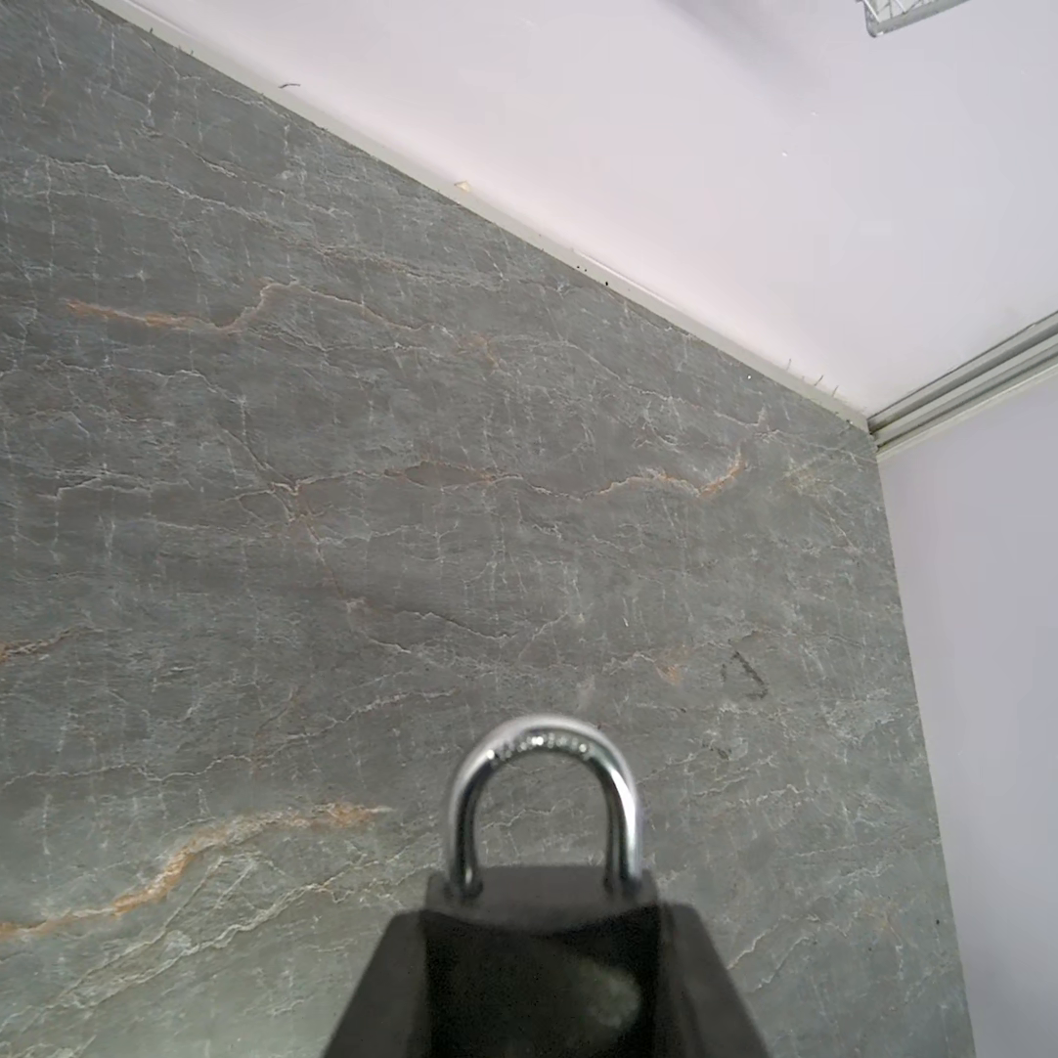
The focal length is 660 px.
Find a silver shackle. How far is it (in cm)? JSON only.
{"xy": [546, 730], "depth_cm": 8.6}
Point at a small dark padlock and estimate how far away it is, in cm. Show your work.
Position in the image: (539, 939)
Edge pixels: (423, 916), (658, 916)
Span in pixels = 658 - 423 = 235 px
Real span ≈ 3.1 cm
Distance from the camera = focal length × real span / span in pixels = 660 × 3.1 / 235 = 8.7 cm
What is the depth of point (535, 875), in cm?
9.3
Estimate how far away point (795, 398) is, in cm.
66.2
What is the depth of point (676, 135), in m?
0.483
